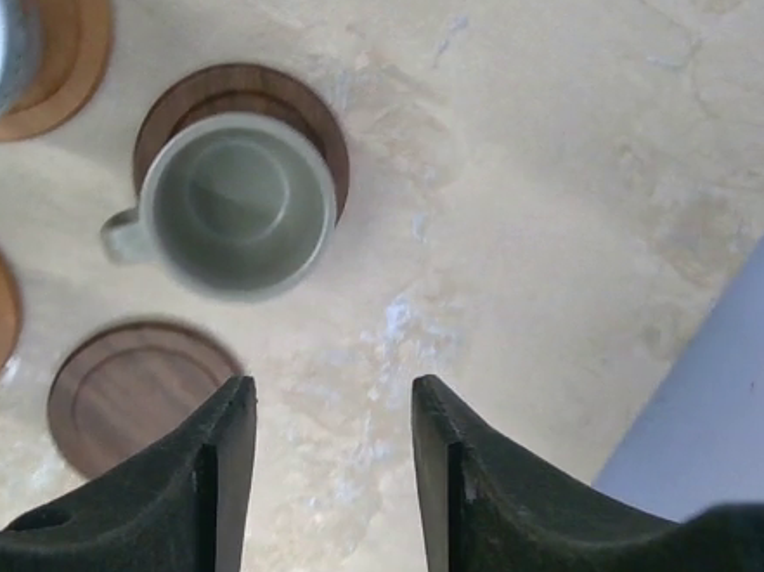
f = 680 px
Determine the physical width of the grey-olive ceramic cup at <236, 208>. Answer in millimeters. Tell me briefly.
The grey-olive ceramic cup at <236, 208> is roughly 67 mm across.

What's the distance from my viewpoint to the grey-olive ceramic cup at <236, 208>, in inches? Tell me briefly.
The z-distance from the camera to the grey-olive ceramic cup at <236, 208> is 11.1 in.

